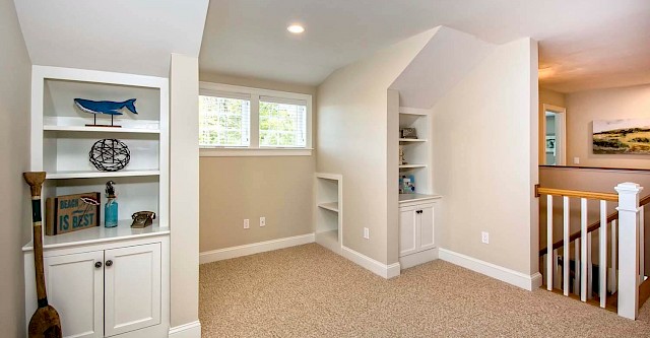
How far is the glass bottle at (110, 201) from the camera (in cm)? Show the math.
Edge pixels: (111, 180), (111, 227)
Physical size ≈ 33.7 cm
Size in pixels = 227 - 180 = 47 px
Focal length ≈ 300 px
Depth = focal length × physical size / size in pixels = 300 × 33.7 / 47 = 215.1 cm
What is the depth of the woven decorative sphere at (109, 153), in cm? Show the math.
Edge pixels: (88, 155), (130, 155)
Physical size ≈ 31.3 cm
Size in pixels = 130 - 88 = 42 px
Depth = focal length × physical size / size in pixels = 300 × 31.3 / 42 = 223.6 cm
